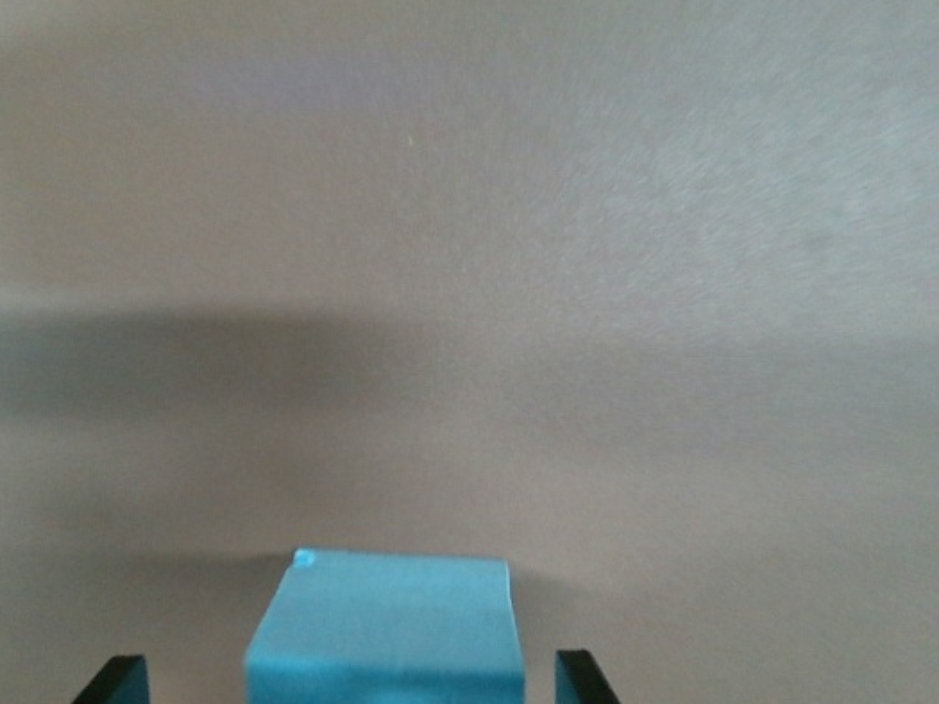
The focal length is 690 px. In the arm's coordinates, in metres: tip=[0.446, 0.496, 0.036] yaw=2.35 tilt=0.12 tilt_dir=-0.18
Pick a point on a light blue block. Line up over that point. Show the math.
Light blue block: pixel (380, 694)
Where the gripper would land: (353, 661)
Offset right in the picture ≈ 0.008 m
Offset up in the picture ≈ 0.005 m, ignoring height (the point only appears below the landing spot because of the viewpoint)
Picture right, in the arm's axes = (cos(yaw), sin(yaw)) = (cos(2.35), sin(2.35)) = (-0.703, 0.711)
Picture up, in the arm's axes = (-sin(yaw), cos(yaw)) = (-0.711, -0.703)
Move = offset right × picture right + offset up × picture up = 0.008 × (-0.703, 0.711) + 0.005 × (-0.711, -0.703) = (-0.009, 0.002) m
New position = tip + move = (0.446, 0.496) + (-0.009, 0.002) = (0.437, 0.498) m
Length of the move = √((-0.009)² + 0.002²) = 0.009 m
Already lined up (within 0.02 m)? 0.009 < 0.02, so yes
